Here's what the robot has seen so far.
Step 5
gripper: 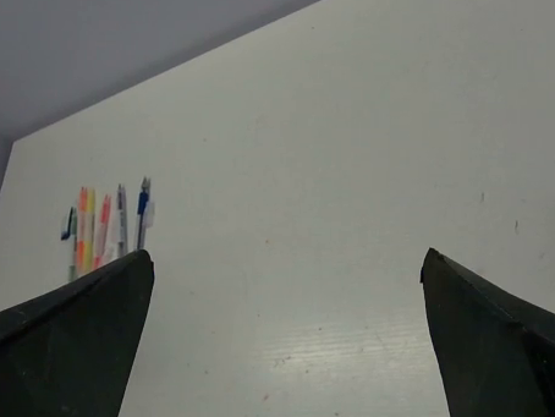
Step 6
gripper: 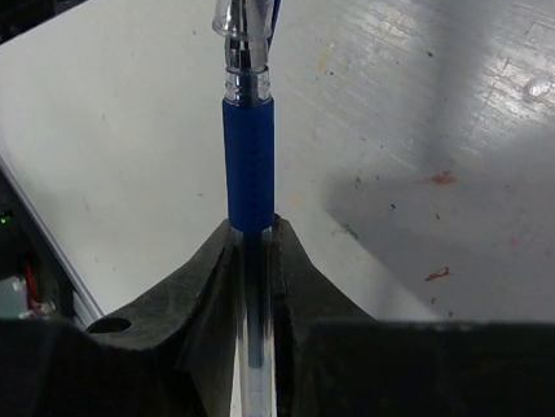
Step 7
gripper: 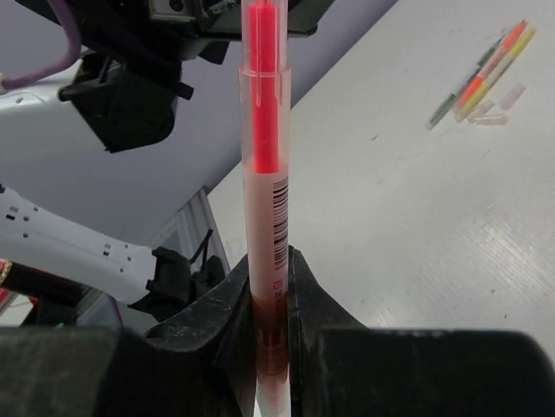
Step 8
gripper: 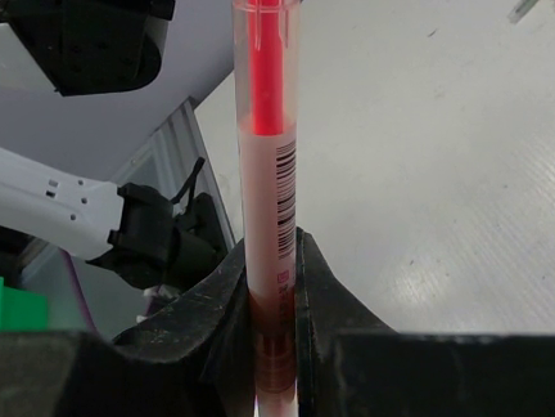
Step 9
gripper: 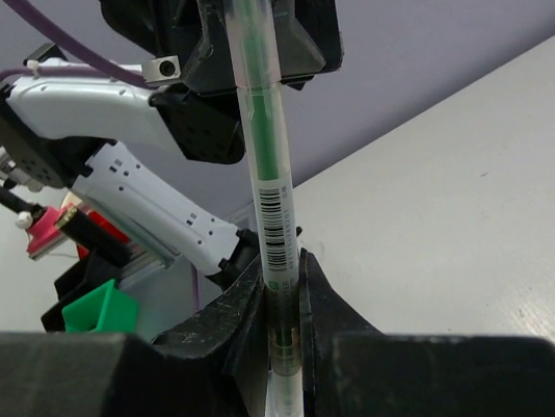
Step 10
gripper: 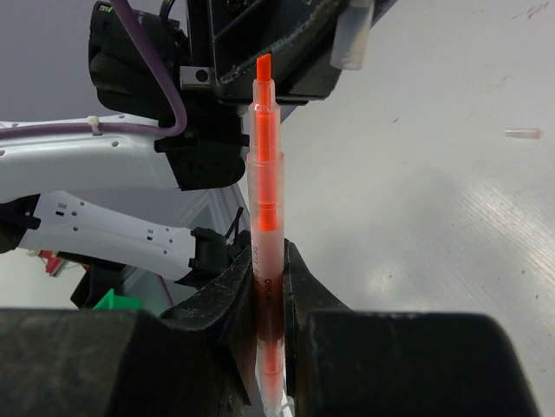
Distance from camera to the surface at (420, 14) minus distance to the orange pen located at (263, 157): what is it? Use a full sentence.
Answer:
Relative to the orange pen located at (263, 157), the surface at (420, 14) is further back by 487 mm.
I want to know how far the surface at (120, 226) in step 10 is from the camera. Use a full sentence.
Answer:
Seen from the camera, the surface at (120, 226) in step 10 lies at a depth of 422 mm.
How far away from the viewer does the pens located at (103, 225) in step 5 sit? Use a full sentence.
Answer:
The estimated depth of the pens located at (103, 225) in step 5 from the camera is 668 mm.
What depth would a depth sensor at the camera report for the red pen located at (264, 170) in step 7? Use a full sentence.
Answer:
The camera is separated from the red pen located at (264, 170) in step 7 by 81 mm.
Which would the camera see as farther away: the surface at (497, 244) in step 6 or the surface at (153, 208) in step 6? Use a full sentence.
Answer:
Depth comparison of the surface at (497, 244) in step 6 and the surface at (153, 208) in step 6: the farther is the surface at (153, 208) in step 6.
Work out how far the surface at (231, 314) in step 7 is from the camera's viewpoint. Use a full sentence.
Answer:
In camera coordinates, the surface at (231, 314) in step 7 has a depth of 84 mm.
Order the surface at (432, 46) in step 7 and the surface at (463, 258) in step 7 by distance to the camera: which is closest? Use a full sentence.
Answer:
Of the surface at (432, 46) in step 7 and the surface at (463, 258) in step 7, the shallower in depth is the surface at (463, 258) in step 7.
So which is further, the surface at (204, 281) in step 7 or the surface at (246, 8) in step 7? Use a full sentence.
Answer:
Between the surface at (204, 281) in step 7 and the surface at (246, 8) in step 7, the greater distance from the camera belongs to the surface at (204, 281) in step 7.
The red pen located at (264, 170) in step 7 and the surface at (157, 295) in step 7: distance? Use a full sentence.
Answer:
Measured in 3D, the distance from the red pen located at (264, 170) in step 7 to the surface at (157, 295) in step 7 is 467 mm.
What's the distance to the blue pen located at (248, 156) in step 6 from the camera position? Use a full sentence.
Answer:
The blue pen located at (248, 156) in step 6 has a depth from the camera of 105 mm.
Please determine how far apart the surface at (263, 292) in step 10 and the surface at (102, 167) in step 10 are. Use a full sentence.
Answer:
Going straight from the surface at (263, 292) in step 10 to the surface at (102, 167) in step 10 covers 247 mm.
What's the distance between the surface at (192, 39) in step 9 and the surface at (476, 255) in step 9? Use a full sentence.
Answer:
The direct distance between the surface at (192, 39) in step 9 and the surface at (476, 255) in step 9 works out to 461 mm.
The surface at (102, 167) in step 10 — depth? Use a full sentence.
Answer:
The surface at (102, 167) in step 10 lies at roughly 293 mm from the camera.
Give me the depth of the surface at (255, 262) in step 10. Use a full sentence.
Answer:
The surface at (255, 262) in step 10 sits 105 mm from the camera.
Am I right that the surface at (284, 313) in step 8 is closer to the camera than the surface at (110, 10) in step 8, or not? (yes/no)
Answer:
Yes.
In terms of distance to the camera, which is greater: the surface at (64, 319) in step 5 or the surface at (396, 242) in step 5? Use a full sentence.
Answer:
Comparing the surface at (64, 319) in step 5 with the surface at (396, 242) in step 5, the object at greater depth is the surface at (396, 242) in step 5.
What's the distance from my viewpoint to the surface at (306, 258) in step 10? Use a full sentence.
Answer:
From the look of it, the surface at (306, 258) in step 10 is 541 mm from the camera.
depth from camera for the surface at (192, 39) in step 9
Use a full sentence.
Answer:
The surface at (192, 39) in step 9 has a depth from the camera of 151 mm.
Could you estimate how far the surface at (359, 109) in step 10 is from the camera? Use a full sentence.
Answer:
The picture puts the surface at (359, 109) in step 10 at a depth of 586 mm.
